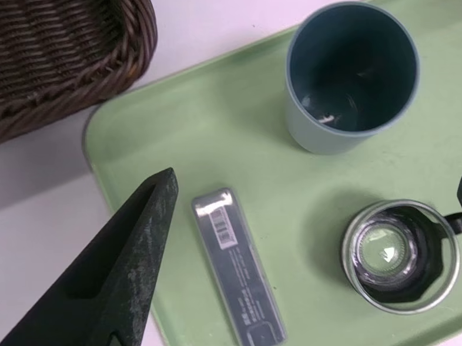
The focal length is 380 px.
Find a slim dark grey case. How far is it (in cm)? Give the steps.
Location: (238, 268)
Edges: (215, 279), (259, 263)
Apparent size = √((259 − 215)² + (279 − 263)²) = 47 px
True size ≈ 3.3 cm
Distance = focal length × true size ÷ apparent size = 380 × 3.3 ÷ 47 = 26.7 cm
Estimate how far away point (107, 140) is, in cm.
29.2
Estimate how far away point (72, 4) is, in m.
0.29
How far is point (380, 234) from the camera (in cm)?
29.7
